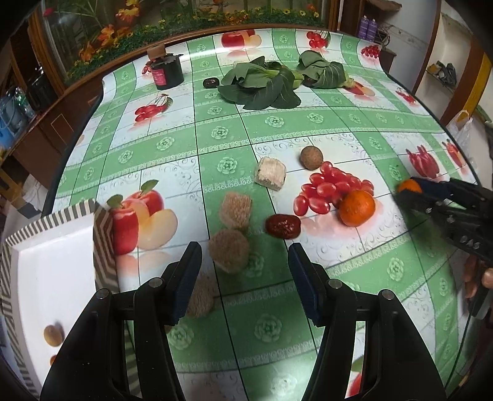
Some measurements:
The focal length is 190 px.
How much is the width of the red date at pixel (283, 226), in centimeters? 1.9cm
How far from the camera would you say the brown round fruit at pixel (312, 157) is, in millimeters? 166mm
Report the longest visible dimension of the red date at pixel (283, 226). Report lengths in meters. 0.028m
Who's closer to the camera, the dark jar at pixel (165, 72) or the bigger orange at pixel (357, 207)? The bigger orange
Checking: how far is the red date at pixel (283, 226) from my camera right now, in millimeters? 139mm
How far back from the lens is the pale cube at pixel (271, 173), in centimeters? 15.4cm
